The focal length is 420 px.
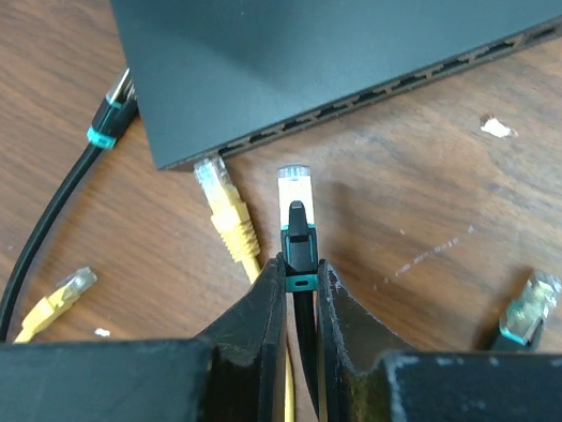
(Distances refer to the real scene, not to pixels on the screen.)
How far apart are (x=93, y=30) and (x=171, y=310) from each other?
0.461ft

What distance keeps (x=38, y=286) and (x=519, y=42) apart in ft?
0.819

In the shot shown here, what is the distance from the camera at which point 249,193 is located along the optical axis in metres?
0.184

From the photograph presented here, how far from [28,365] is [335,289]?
0.298 ft

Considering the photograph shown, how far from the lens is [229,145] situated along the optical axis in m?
0.162

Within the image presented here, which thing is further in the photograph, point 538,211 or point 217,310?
point 217,310

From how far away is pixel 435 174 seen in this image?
157mm

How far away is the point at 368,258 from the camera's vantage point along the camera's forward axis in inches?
6.57

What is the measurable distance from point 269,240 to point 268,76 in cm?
6.8

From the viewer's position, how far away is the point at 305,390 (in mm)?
179

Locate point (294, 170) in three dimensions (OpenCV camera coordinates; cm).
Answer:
(0.5, -1.4, 14.5)

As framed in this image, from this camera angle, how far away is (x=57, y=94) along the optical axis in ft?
0.723

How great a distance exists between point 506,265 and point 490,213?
20 mm

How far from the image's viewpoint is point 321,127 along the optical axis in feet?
0.562

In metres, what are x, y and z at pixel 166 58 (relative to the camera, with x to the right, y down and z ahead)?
(-0.044, -0.059, 0.166)

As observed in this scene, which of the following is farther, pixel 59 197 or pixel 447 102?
pixel 59 197

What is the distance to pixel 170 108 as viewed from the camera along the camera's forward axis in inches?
6.57

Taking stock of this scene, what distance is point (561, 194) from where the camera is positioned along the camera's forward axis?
0.465ft

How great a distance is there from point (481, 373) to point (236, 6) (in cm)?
15.4

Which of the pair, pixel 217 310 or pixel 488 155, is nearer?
pixel 488 155

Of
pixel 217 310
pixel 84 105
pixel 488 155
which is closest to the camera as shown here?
pixel 488 155

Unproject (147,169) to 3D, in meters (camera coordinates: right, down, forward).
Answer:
(-0.063, -0.019, 0.203)

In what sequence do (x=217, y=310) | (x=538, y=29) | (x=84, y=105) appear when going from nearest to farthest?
1. (x=538, y=29)
2. (x=217, y=310)
3. (x=84, y=105)
